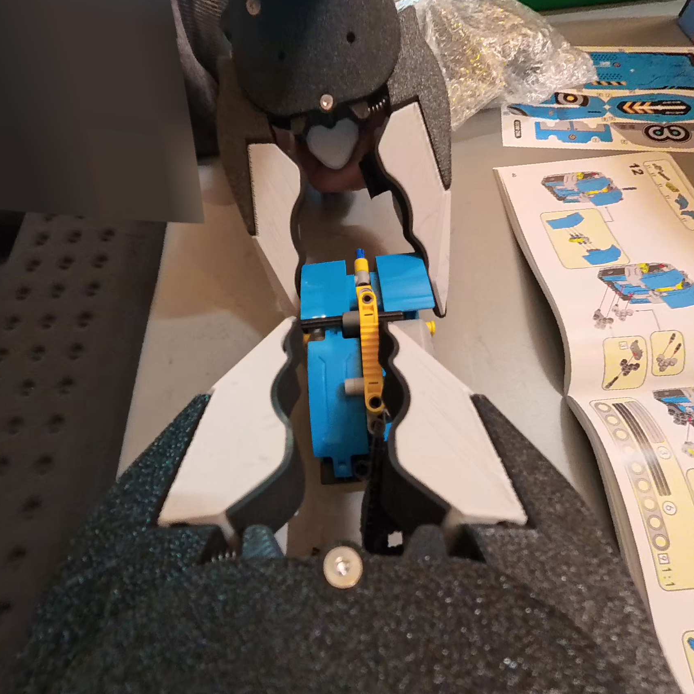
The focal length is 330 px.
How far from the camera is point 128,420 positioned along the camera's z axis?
0.20 meters

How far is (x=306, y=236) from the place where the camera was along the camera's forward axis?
24.6cm

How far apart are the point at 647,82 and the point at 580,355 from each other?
0.28 m

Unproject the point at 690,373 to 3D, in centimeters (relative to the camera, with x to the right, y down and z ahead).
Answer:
(19.2, 1.5, 18.4)

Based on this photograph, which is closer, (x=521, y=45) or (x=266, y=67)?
(x=266, y=67)

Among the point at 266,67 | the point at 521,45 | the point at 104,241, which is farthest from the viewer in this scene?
the point at 521,45

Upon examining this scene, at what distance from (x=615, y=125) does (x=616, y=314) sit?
0.623 feet

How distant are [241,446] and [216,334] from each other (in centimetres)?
15.8

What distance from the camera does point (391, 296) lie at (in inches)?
6.30

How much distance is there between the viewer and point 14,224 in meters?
0.24

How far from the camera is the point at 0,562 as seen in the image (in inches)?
6.05

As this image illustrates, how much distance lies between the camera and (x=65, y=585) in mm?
52

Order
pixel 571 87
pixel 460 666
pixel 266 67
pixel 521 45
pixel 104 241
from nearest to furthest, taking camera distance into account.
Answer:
1. pixel 460 666
2. pixel 266 67
3. pixel 104 241
4. pixel 521 45
5. pixel 571 87

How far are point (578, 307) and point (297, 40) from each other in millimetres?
195

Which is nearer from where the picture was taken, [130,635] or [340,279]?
[130,635]

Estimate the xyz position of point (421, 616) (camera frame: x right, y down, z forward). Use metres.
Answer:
(0.010, 0.038, 0.045)

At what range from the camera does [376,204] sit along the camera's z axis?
255 millimetres

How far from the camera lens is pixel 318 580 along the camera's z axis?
49 mm

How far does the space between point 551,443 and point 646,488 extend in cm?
4.2

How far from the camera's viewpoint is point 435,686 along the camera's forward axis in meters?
0.04

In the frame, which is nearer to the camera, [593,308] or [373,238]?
[593,308]

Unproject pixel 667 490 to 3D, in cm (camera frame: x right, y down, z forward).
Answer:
(15.4, 6.9, 15.6)

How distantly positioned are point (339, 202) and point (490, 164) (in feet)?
0.40
